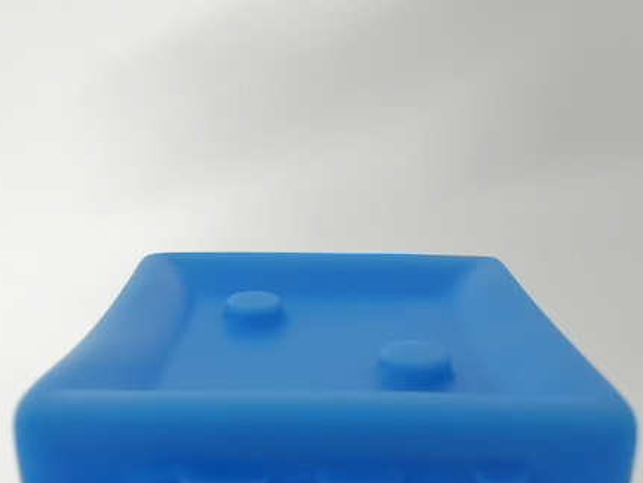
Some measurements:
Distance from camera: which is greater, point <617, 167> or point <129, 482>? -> point <617, 167>
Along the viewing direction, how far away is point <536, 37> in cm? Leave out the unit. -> 22.6
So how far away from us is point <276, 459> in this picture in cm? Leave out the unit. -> 6.9
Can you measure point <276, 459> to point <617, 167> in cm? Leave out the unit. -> 19.7
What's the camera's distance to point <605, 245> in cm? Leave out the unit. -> 24.2
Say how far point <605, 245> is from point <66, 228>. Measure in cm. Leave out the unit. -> 17.3
